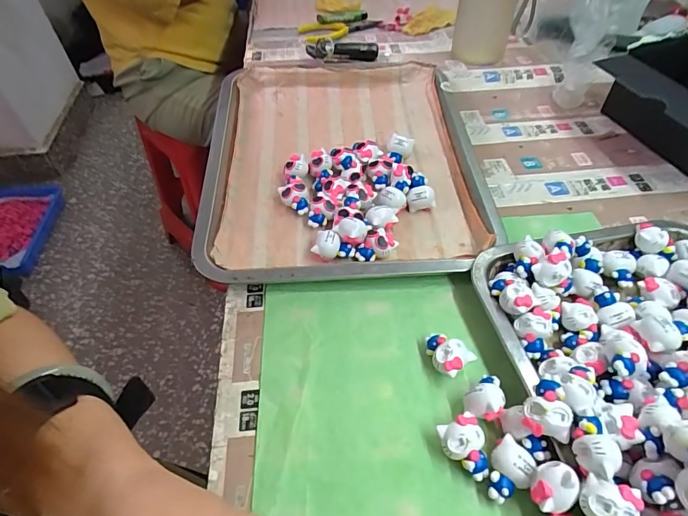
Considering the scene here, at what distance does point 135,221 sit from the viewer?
1576 millimetres

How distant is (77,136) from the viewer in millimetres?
1990

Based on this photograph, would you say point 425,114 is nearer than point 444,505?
No

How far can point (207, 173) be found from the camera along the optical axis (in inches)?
16.66

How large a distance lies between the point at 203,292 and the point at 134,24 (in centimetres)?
75.1

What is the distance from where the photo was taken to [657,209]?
40.7cm

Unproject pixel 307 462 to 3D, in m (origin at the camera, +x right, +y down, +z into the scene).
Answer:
(-0.022, 0.124, 0.259)

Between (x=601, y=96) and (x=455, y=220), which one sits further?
(x=601, y=96)

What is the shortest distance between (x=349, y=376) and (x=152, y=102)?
0.872 m

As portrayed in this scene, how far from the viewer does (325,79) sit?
528mm

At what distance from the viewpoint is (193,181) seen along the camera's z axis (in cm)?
107.5

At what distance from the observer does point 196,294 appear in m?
1.321

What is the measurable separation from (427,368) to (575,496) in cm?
11.2

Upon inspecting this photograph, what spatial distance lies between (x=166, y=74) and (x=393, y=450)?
88.7 cm

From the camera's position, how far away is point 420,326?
12.93 inches

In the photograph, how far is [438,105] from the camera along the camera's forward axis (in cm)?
48.7

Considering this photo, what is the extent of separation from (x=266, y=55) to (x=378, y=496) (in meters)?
0.576

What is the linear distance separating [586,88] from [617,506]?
48.4 cm

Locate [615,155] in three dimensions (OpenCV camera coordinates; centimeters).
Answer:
(29.3, -11.1, 46.2)

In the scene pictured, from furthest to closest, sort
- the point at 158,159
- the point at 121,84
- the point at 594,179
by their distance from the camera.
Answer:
the point at 158,159 > the point at 121,84 > the point at 594,179

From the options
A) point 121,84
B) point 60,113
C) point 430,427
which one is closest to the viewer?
point 430,427

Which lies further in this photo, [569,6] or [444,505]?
[569,6]

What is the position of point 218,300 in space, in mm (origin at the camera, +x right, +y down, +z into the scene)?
(-381, 129, 1303)
